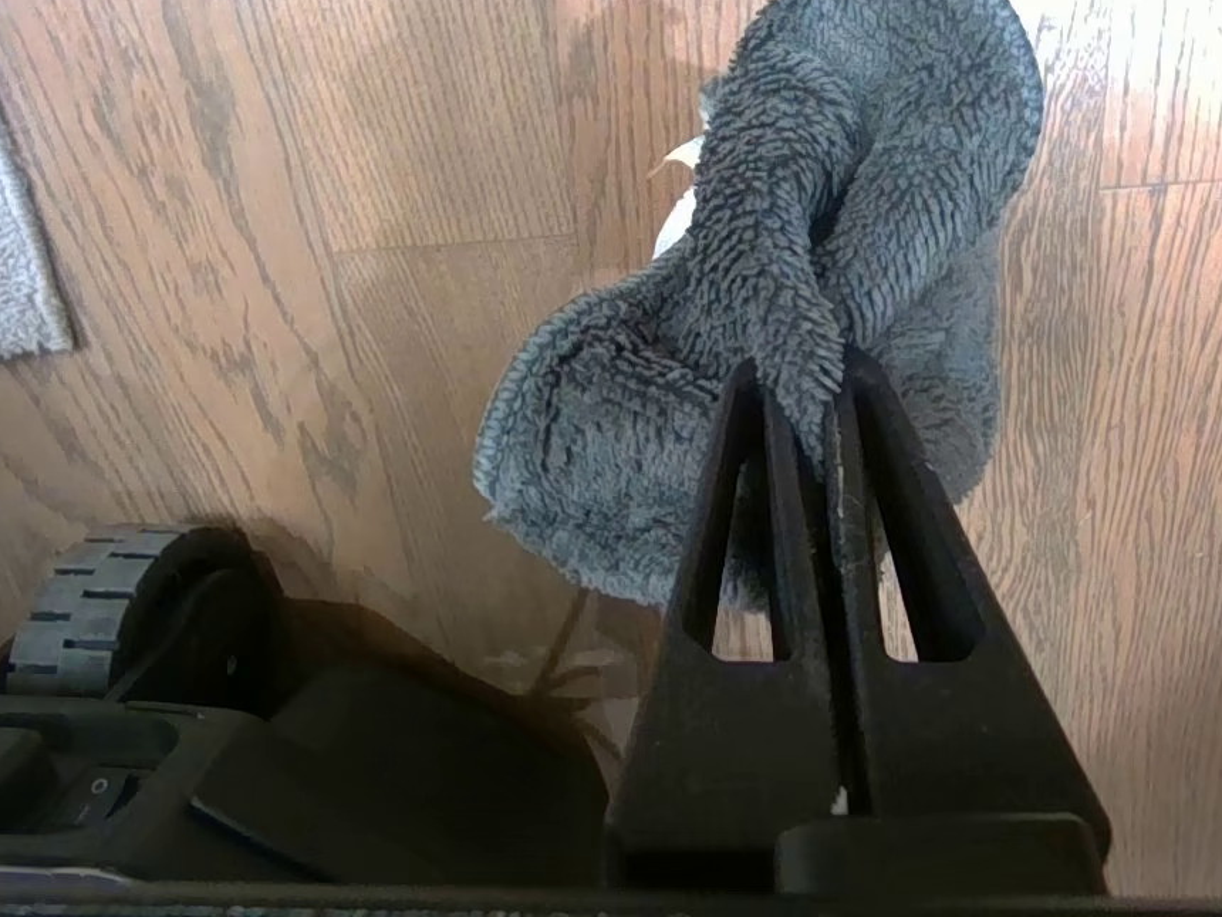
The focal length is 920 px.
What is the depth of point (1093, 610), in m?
0.54
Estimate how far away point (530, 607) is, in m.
0.55
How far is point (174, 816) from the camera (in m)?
0.34
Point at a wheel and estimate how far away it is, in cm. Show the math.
Position in the image: (118, 580)
Opposite edges: (69, 549), (151, 644)
Apparent size = sqrt((151 - 69)**2 + (644 - 549)**2) = 125 px
True size ~ 6.2 cm
Depth = focal length * true size / apparent size = 920 * 6.2 / 125 = 45.6 cm
